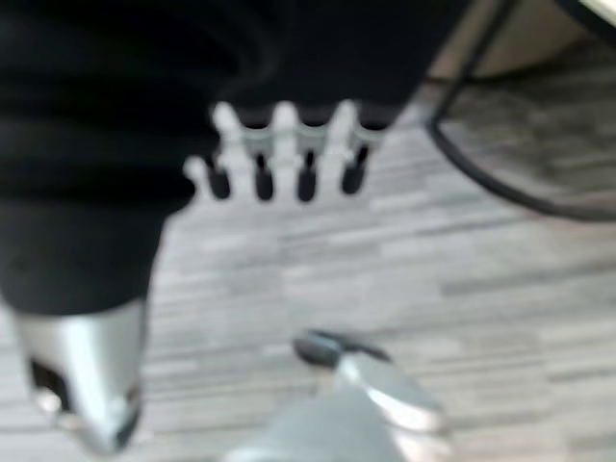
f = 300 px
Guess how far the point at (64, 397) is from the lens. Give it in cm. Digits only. 15.7
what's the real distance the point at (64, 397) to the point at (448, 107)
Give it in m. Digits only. 0.660
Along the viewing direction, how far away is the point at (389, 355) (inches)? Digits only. 22.3
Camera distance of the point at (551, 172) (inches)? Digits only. 22.9
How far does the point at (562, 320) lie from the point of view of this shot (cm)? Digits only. 53.4
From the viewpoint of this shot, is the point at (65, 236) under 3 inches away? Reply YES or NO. NO
